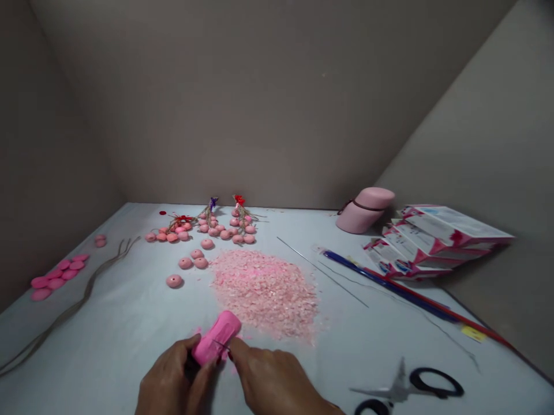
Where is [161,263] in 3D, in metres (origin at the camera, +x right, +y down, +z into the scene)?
(-0.250, 0.169, 0.340)

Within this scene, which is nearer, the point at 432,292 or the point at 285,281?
the point at 285,281

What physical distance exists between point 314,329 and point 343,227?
0.360 metres

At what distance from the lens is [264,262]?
39.8 cm

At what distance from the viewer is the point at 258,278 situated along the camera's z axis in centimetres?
34.2

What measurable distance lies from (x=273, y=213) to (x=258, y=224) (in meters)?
0.095

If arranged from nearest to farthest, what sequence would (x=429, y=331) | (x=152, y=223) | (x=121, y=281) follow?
(x=121, y=281)
(x=429, y=331)
(x=152, y=223)

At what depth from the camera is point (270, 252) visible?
0.452m

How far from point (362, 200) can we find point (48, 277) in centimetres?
73.8

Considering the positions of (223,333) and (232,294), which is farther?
(232,294)

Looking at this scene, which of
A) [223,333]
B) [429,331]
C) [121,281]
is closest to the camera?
[223,333]

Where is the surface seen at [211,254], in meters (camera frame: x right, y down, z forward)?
(-0.152, 0.148, 0.400)

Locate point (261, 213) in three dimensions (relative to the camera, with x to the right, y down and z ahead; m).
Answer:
(-0.056, 0.025, 0.606)

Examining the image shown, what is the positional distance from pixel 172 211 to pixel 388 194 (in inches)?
23.13

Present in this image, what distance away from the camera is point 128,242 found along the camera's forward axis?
0.360 metres

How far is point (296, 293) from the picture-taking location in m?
0.353

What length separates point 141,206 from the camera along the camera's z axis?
50.0 cm

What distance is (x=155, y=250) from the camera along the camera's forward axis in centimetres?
36.5

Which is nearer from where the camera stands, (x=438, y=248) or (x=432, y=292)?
(x=438, y=248)

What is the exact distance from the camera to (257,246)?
455 mm

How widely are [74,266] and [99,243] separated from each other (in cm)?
8.4

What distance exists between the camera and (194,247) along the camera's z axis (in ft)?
1.339

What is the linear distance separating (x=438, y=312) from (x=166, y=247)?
0.545m
